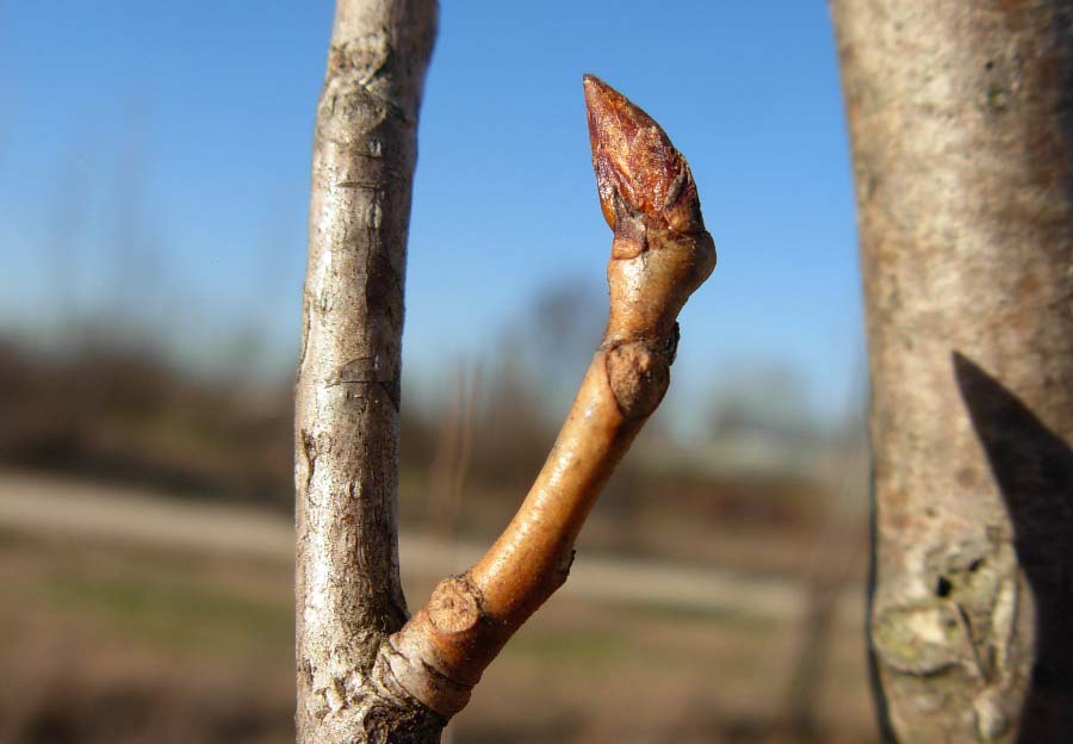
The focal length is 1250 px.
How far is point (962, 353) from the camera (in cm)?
14.1
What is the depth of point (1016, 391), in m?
0.137
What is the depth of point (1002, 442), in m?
0.138
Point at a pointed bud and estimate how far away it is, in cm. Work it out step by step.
Location: (638, 163)
Endpoints: (584, 76), (683, 231)
Apparent size = sqrt((683 - 584)**2 + (231 - 76)**2) = 184 px
Physical size ~ 1.4 cm
Distance = focal length * physical size / apparent size = 1250 * 1.4 / 184 = 9.5 cm
